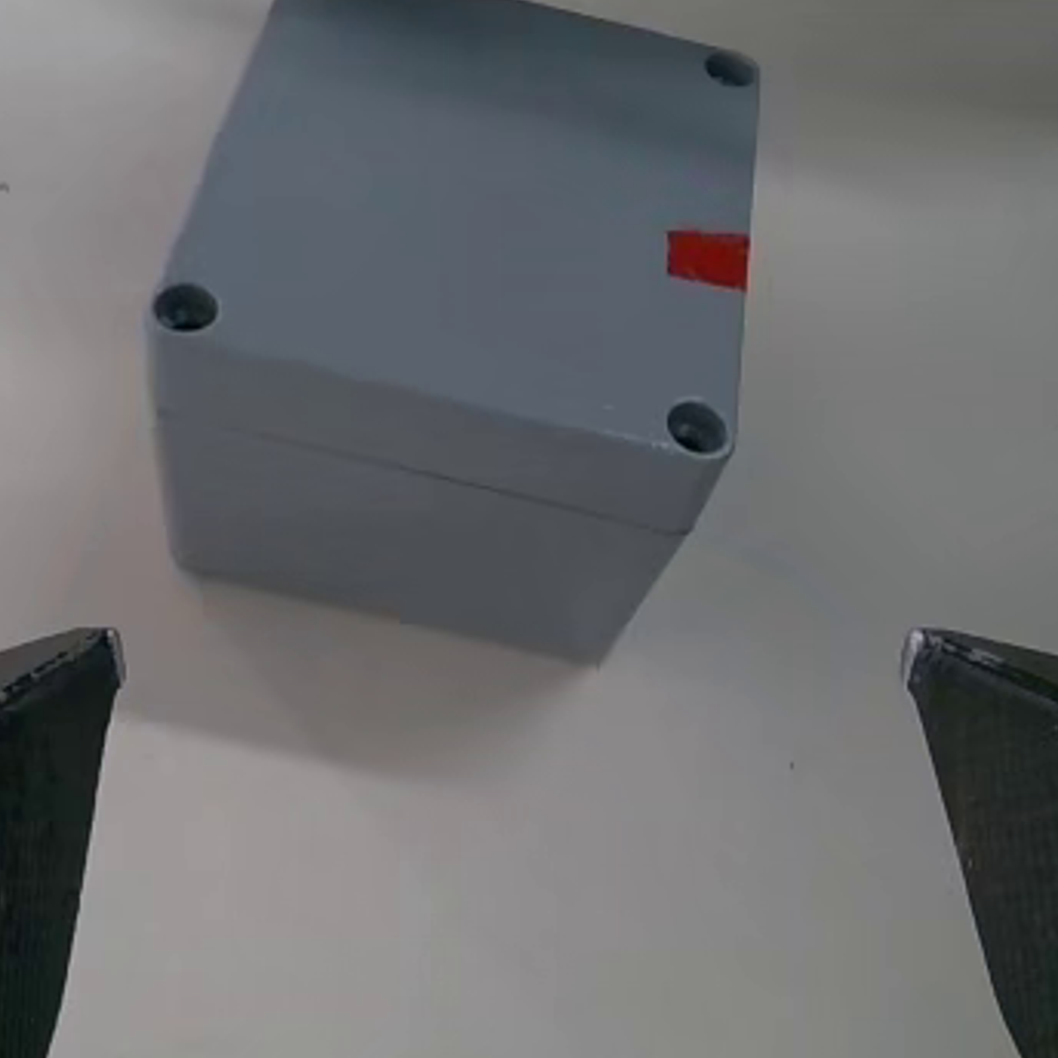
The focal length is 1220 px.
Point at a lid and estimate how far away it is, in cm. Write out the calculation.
Pixel: (499, 213)
Endpoints: (208, 175), (743, 301)
Size in pixels = √((743 - 208)² + (301 - 175)²) = 550 px
Real size ≈ 7.1 cm
Distance = focal length × real size / size in pixels = 1220 × 7.1 / 550 = 15.7 cm
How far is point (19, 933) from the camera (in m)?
0.075
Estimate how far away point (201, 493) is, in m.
0.168
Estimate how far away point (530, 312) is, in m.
0.151
